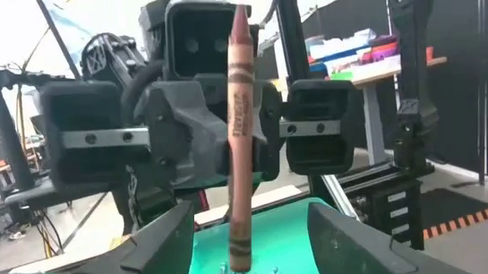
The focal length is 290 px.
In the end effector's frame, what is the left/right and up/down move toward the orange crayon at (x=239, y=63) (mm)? 5 left; 54 up
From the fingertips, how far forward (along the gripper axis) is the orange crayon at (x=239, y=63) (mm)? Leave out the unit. 13
